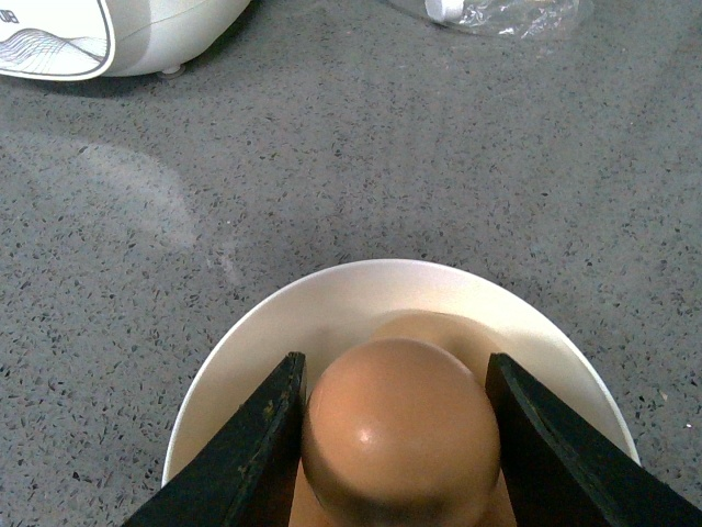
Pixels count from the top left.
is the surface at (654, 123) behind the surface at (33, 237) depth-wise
Yes

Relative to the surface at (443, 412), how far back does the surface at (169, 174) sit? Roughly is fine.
15 centimetres

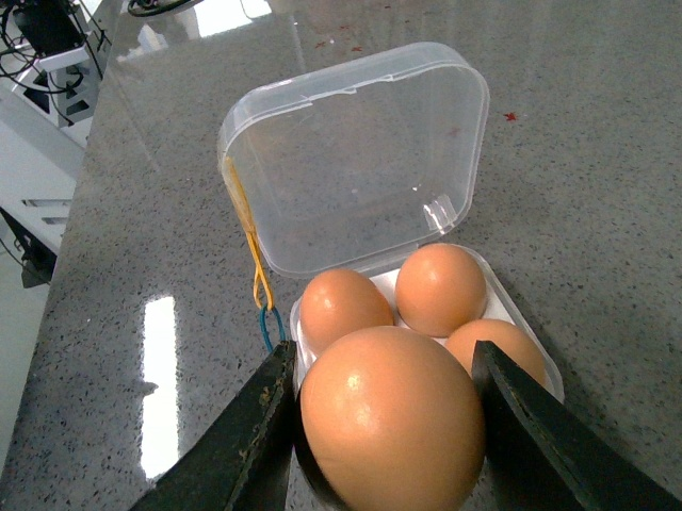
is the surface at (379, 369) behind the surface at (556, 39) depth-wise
No

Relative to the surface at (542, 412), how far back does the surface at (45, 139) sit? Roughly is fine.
97 centimetres

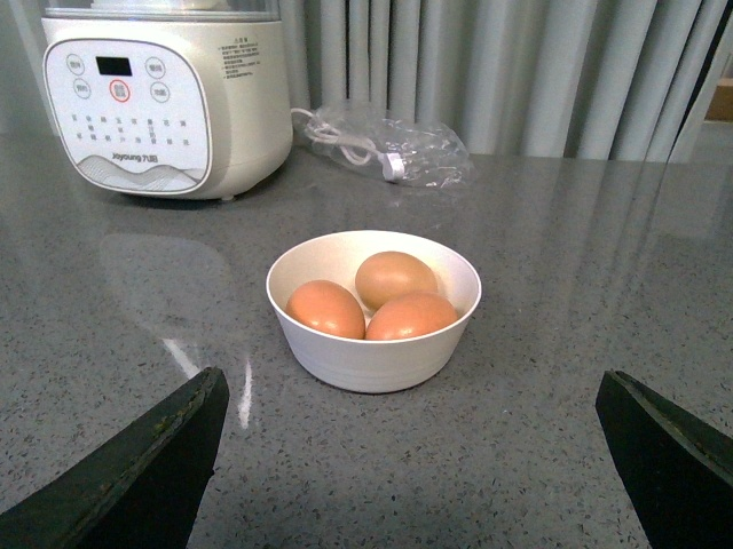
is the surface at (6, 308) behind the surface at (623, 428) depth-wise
Yes

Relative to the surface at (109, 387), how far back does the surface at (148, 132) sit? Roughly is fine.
15 centimetres

